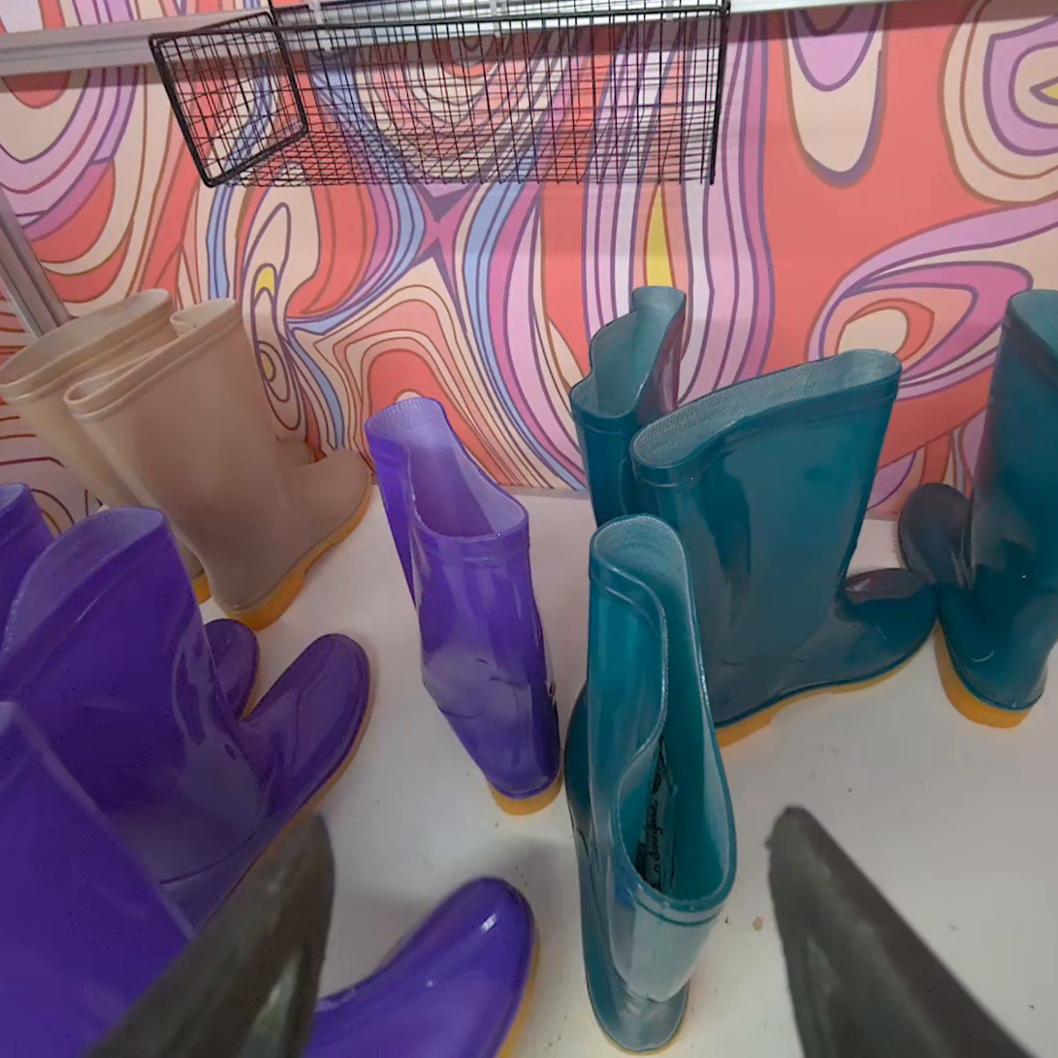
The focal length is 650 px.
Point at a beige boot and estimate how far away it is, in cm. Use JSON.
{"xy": [178, 421], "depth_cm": 53.0}
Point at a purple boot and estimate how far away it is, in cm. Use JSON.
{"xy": [457, 518], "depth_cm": 33.4}
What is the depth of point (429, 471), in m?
0.369
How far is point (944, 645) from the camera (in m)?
0.542
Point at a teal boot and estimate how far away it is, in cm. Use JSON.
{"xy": [625, 393], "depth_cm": 40.3}
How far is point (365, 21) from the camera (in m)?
0.518
